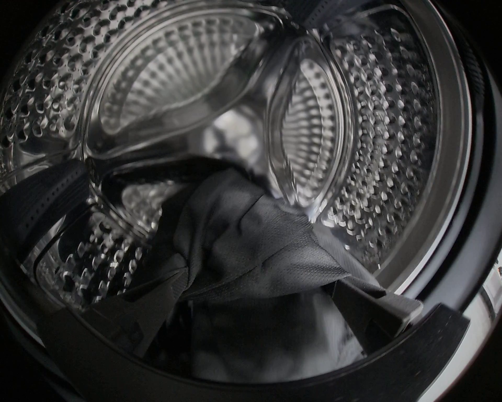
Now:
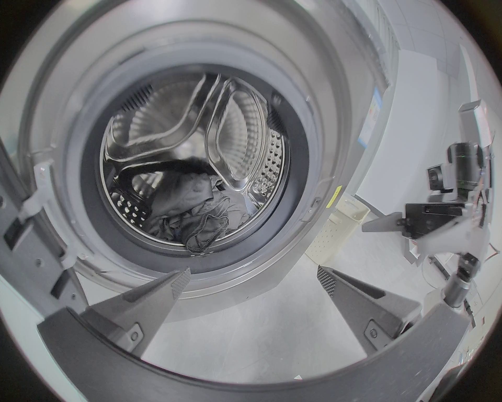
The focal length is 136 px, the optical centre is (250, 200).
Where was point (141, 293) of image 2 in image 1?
on the gripper
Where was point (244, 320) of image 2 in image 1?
out of view
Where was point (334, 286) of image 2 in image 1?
on the gripper
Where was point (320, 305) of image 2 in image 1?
out of view
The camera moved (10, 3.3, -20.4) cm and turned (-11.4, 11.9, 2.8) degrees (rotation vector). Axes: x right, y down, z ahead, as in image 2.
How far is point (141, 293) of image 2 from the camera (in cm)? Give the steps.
In image 1: it moves with the camera, so can't triangulate
Depth ≈ 4.9 cm
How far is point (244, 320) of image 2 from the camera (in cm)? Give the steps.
In image 1: out of view, so can't triangulate
Depth ≈ 40.2 cm
